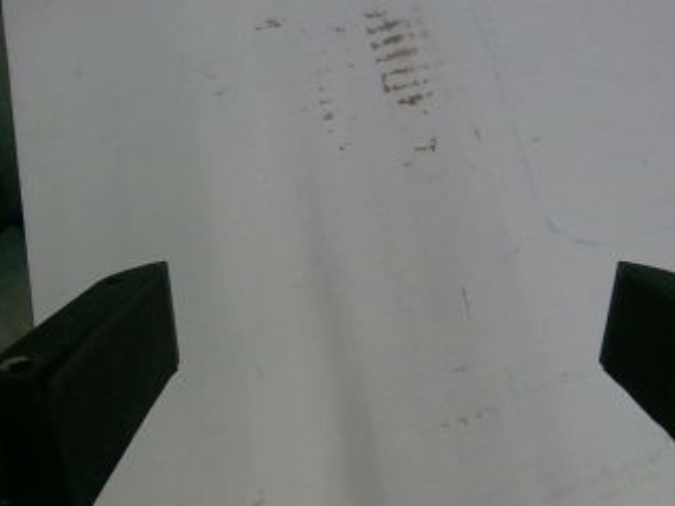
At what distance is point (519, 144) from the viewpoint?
0.950 ft

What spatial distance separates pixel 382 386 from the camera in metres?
0.254

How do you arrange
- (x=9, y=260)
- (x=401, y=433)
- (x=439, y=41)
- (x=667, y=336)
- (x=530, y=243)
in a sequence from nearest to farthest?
(x=667, y=336) → (x=401, y=433) → (x=530, y=243) → (x=439, y=41) → (x=9, y=260)

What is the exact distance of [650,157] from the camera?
29.4 cm

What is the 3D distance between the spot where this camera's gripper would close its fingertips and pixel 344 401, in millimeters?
157

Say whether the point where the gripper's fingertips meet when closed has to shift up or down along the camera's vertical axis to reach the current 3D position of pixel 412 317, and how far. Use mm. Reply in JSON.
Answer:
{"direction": "down", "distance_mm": 30}

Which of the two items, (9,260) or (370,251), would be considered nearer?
(370,251)

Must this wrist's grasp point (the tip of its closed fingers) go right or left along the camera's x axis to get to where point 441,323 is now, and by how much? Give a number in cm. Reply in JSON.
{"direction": "right", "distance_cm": 4.9}

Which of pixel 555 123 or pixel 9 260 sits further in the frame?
pixel 9 260

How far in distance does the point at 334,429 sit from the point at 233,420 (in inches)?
2.13

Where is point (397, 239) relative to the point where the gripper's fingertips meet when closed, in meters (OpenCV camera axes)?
(0.024, -0.015, 0.159)

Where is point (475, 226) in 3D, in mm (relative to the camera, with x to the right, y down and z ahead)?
(84, -16, 276)

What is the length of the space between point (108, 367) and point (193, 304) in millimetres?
191

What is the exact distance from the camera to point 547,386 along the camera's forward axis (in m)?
0.259

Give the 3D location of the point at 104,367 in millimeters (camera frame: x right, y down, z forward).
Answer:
(-35, 17, 70)

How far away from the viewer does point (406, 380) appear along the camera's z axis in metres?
0.255

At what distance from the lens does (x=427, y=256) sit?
0.270 metres

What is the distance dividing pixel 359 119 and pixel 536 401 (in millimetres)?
197

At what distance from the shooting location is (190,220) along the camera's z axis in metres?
0.266

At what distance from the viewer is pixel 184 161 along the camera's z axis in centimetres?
27.3

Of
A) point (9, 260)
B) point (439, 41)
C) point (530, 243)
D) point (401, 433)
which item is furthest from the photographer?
point (9, 260)

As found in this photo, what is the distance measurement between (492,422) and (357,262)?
0.117 m

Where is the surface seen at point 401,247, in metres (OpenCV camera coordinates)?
(0.038, -0.003, 0.271)

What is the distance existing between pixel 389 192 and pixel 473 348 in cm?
10.4

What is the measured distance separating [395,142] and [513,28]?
0.397 feet

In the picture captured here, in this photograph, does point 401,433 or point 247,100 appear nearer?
point 401,433

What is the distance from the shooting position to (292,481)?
24.1cm
